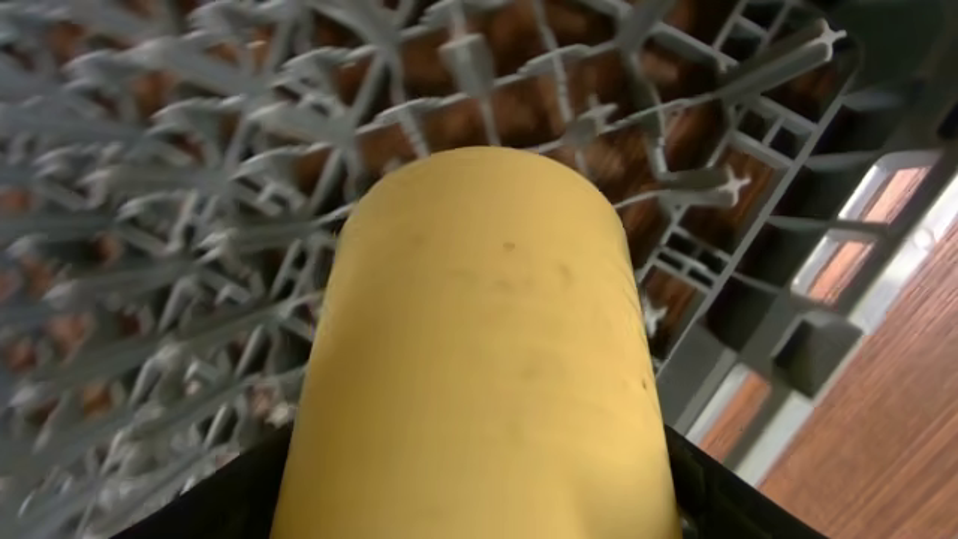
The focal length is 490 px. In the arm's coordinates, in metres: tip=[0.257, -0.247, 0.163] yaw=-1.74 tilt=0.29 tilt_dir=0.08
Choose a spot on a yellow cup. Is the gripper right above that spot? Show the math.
Yellow cup: at (479, 330)
Going straight down, the gripper lands at: (499, 291)
Gap right in the image ≈ 0.002 m
Gap up in the image ≈ 0.029 m (measured parallel to the ground, though from here the point appears below the landing spot)
Image right, in the arm's axes = (cos(yaw), sin(yaw)) = (cos(-1.74), sin(-1.74)) = (-0.168, -0.986)
Image up, in the arm's axes = (-sin(yaw), cos(yaw)) = (0.986, -0.168)
Move = gap right × image right + gap up × image up = 0.002 × (-0.168, -0.986) + 0.029 × (0.986, -0.168) = (0.028, -0.007) m
New position = tip + move = (0.257, -0.247) + (0.028, -0.007) = (0.285, -0.254) m
Length of the move = √(0.028² + (-0.007)²) = 0.029 m
Lined up (within 0.02 m)? 0.029 ≥ 0.02, so no
